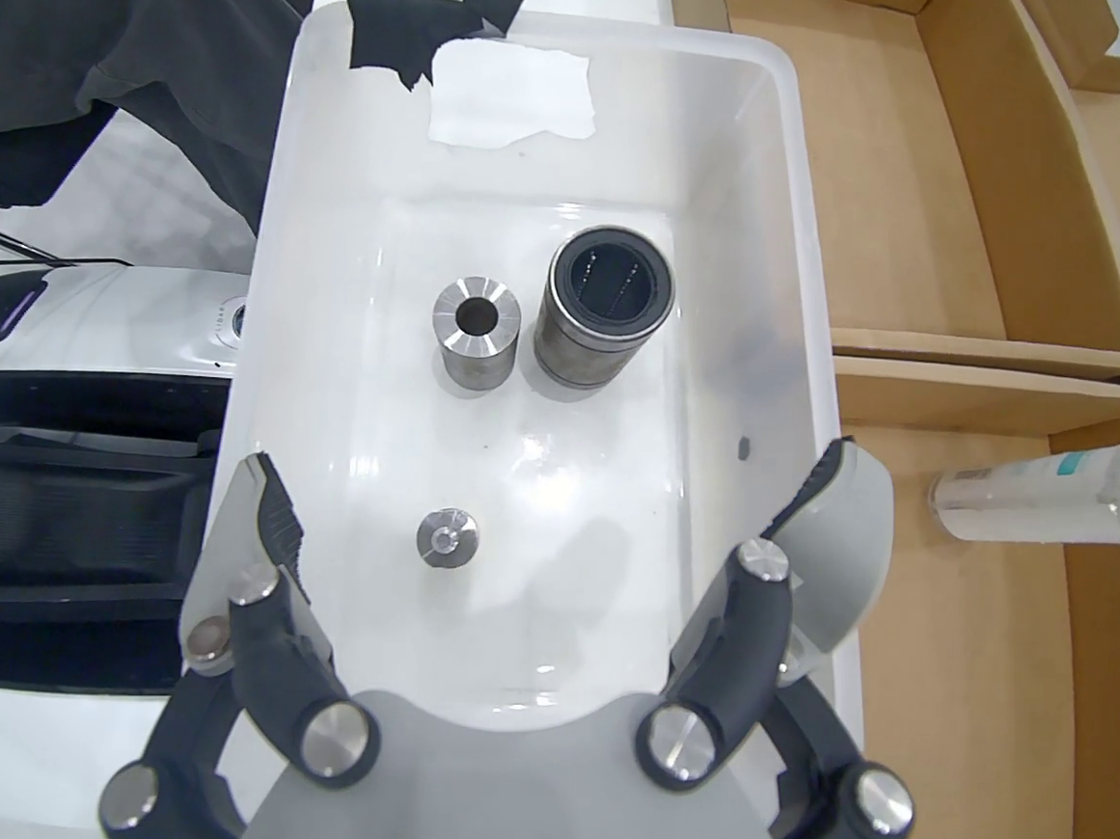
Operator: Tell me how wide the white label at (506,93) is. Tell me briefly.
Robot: Something like 45 millimeters.
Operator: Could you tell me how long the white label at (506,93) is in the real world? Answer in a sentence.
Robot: I make the white label at (506,93) about 72 millimeters.
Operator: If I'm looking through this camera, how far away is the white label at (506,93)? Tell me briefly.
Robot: 201 millimeters or so.
